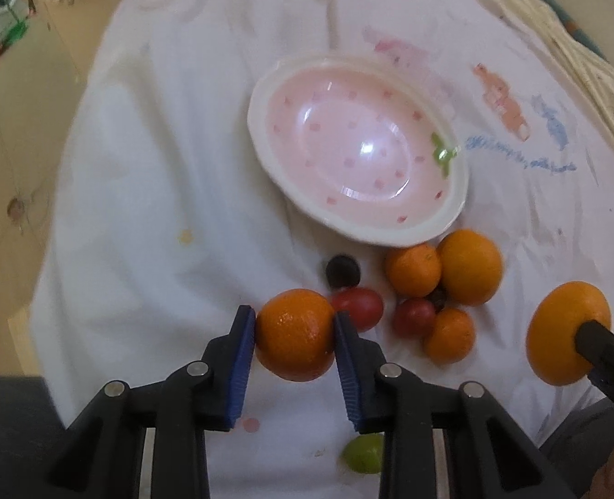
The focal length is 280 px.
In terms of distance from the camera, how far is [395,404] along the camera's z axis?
0.217ft

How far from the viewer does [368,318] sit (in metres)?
0.18

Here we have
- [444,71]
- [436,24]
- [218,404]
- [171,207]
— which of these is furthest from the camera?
[436,24]

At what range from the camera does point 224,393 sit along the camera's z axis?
7.0 cm

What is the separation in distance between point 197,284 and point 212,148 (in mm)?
97

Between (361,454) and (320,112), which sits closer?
(361,454)

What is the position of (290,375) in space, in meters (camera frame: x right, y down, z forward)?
(-0.007, 0.053, 0.110)

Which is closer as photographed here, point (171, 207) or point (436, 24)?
point (171, 207)

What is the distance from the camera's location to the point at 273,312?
11.4cm

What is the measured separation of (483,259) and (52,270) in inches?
12.89

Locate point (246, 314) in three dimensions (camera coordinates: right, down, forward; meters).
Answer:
(-0.024, 0.026, 0.109)

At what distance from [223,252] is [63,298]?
123mm

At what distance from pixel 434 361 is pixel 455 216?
11.7cm

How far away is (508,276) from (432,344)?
124 mm

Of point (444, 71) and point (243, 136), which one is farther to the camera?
point (444, 71)

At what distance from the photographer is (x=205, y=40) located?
8.35 inches

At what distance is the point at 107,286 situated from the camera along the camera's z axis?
0.14 meters

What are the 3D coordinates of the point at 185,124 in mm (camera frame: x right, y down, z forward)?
(-89, -92, 179)

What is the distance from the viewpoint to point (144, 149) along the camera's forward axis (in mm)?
171

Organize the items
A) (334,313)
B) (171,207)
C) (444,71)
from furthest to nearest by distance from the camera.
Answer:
(444,71) → (171,207) → (334,313)

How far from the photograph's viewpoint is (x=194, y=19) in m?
0.21

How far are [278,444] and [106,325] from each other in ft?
0.43

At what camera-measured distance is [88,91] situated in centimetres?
18.8
